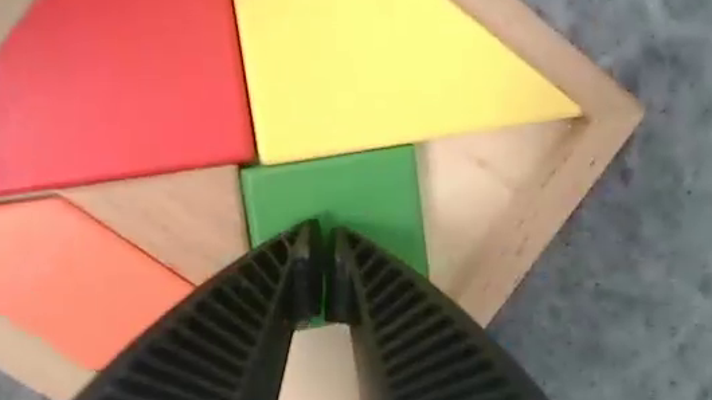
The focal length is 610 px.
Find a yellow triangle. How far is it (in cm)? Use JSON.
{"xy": [353, 23], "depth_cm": 12.2}
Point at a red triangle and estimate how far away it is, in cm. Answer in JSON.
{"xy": [113, 78], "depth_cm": 11.8}
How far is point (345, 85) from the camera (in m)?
0.12
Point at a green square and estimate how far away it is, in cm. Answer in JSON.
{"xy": [333, 191], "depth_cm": 12.3}
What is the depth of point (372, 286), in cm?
10.5
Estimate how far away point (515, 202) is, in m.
0.13
